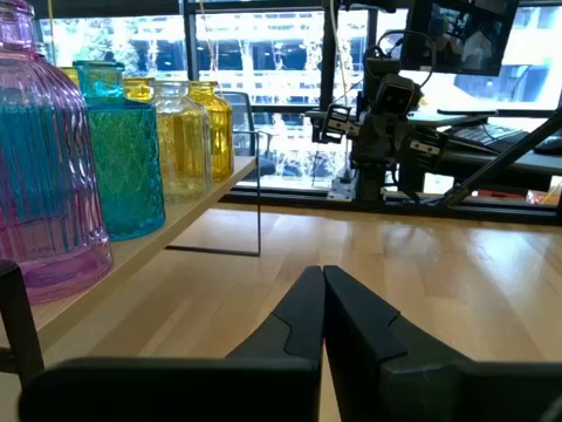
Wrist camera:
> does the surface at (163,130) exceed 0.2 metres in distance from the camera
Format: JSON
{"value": true}
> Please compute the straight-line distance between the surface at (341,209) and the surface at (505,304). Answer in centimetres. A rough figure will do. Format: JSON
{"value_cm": 36}
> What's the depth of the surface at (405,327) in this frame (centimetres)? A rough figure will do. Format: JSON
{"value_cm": 7}
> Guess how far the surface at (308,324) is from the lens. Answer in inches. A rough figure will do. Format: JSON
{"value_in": 3}
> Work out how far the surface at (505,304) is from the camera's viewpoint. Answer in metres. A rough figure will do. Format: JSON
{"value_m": 0.43}
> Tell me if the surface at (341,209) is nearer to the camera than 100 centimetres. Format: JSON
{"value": true}
